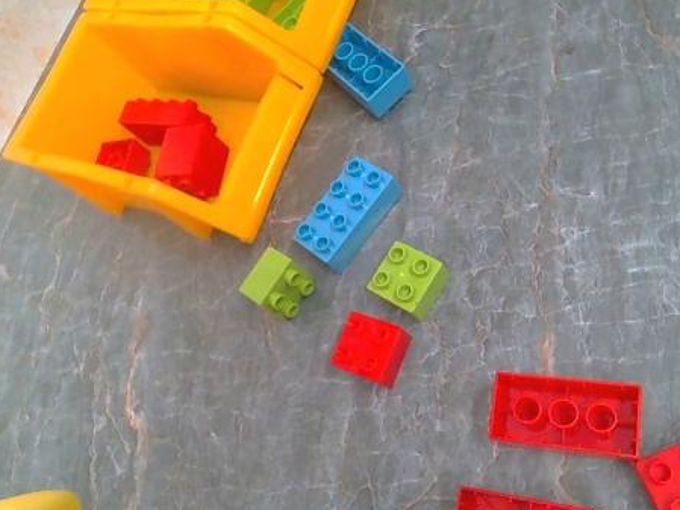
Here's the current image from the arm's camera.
The estimated depth of the spot at <283, 94> from the camera is 379 mm.
As for the spot at <85, 507> and the spot at <568, 273>, the farther away is the spot at <85, 507>.
Given the spot at <267, 259> and the spot at <37, 366>, the farther one from the lens is the spot at <37, 366>.
The spot at <629, 165> appears at a camera distance of 312 mm.
Between the spot at <283, 94> and the spot at <267, 259>, the distance is 107 mm.
In the real scene, the spot at <85, 507> and the spot at <629, 165> are separated by 381 mm, point to point.
The spot at <580, 205> appears at a camera distance of 315 mm.
